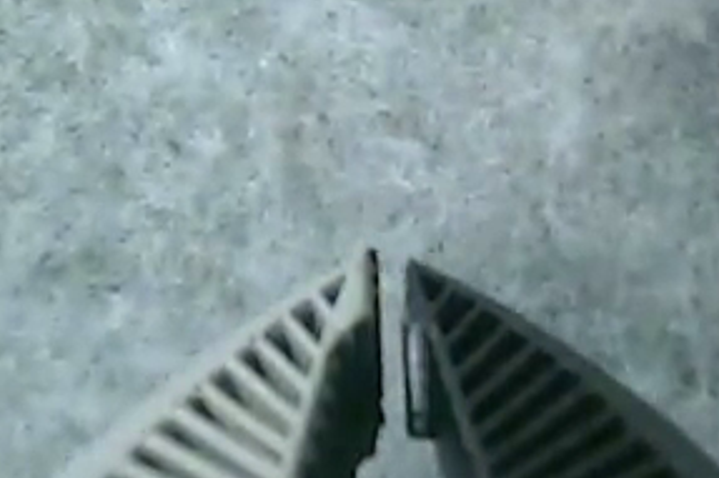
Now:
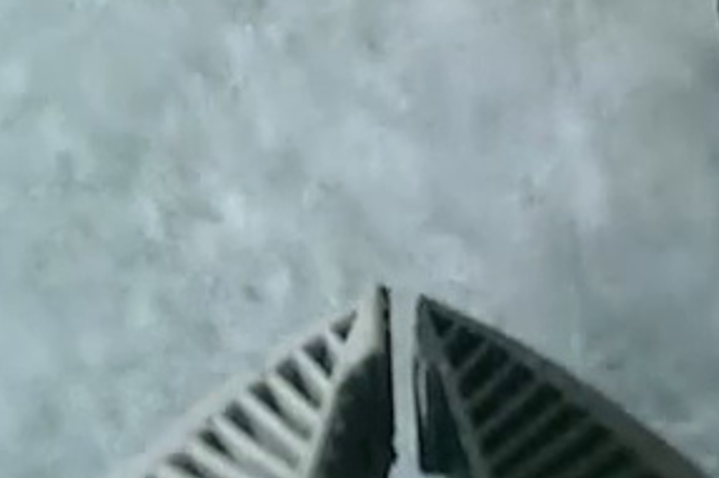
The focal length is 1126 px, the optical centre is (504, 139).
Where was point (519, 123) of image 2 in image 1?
[511, 42]
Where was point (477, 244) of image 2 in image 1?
[440, 156]
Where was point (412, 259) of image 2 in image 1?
[366, 155]
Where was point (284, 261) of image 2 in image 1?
[226, 125]
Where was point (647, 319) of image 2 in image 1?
[603, 274]
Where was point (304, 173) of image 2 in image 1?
[268, 38]
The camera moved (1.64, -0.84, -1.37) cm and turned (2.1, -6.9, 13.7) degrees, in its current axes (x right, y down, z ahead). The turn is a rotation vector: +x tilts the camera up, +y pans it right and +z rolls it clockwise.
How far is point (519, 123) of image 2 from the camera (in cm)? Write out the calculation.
Same point in image 1: (511, 42)
Lens distortion: small
Corrected for the turn = (511, 42) rotated by (-2.1, 6.9, -13.7) degrees = (627, 68)
Disparity in x = 627 - 519 = 108 px
Pixels from centre = 627 - 504 = 123 px
Depth = (focal length * move right - pixels from centre * move ahead) / disparity = (1126 * 1.64 - 123 * (-1.37)) / 108 = (1846.64 - (-168.51)) / 108 = 2015.15 / 108 = 18.7 cm
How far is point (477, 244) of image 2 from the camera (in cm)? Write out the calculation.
Same point in image 1: (440, 156)
Lens distortion: small
Corrected for the turn = (440, 156) rotated by (-2.1, 6.9, -13.7) degrees = (585, 196)
Disparity in x = 585 - 477 = 108 px
Pixels from centre = 585 - 504 = 81 px
Depth = (focal length * move right - pixels from centre * move ahead) / disparity = (1126 * 1.64 - 81 * (-1.37)) / 108 = (1846.64 - (-110.97)) / 108 = 1957.61 / 108 = 18.1 cm
